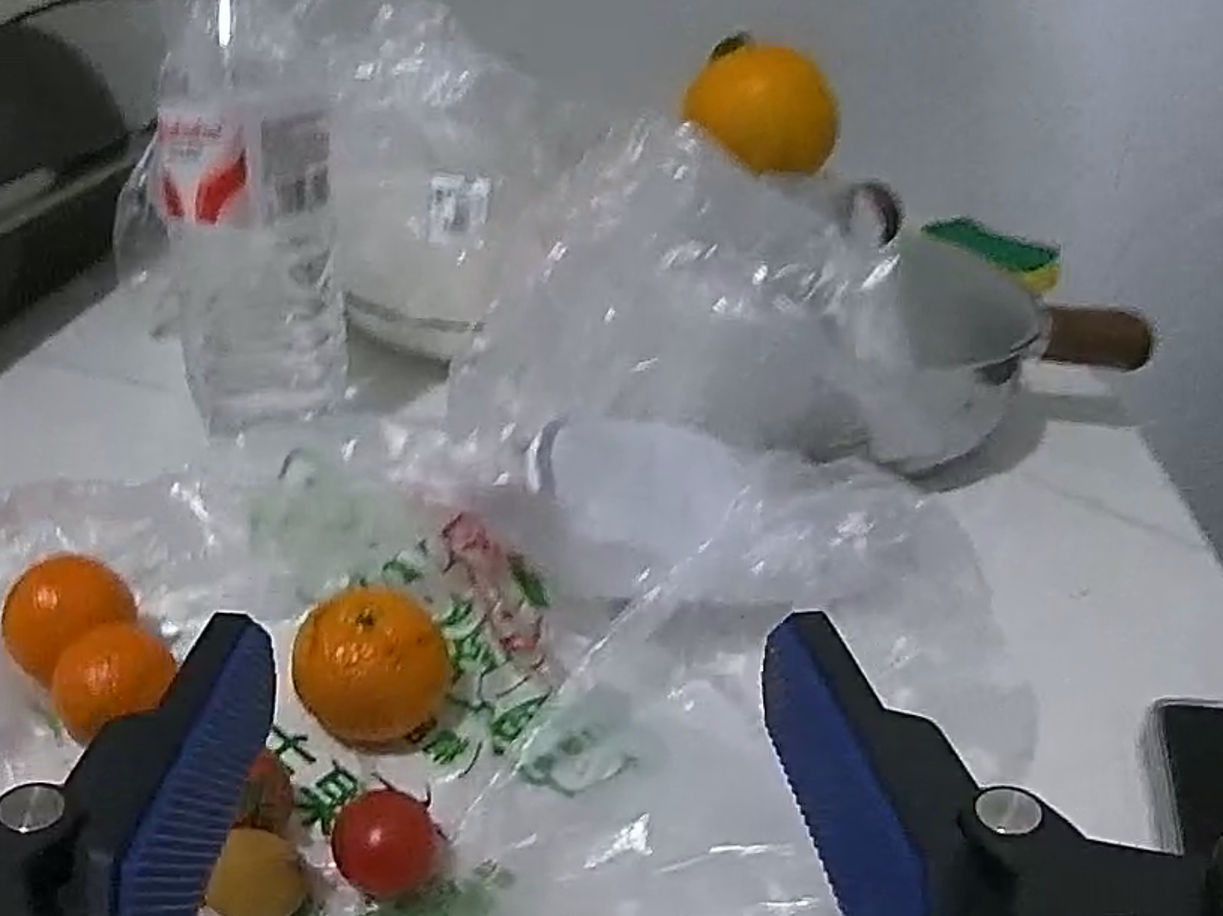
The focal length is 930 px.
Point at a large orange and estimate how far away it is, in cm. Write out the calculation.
Location: (367, 661)
Endpoints: (327, 598), (411, 732)
Apparent size = √((411 - 327)² + (732 - 598)²) = 158 px
Real size ≈ 4.4 cm
Depth = focal length × real size / apparent size = 930 × 4.4 / 158 = 25.9 cm
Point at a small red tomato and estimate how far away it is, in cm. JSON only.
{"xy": [383, 838], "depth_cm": 19.9}
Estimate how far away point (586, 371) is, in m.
0.282
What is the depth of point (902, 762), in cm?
8.0
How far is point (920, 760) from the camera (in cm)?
8.0
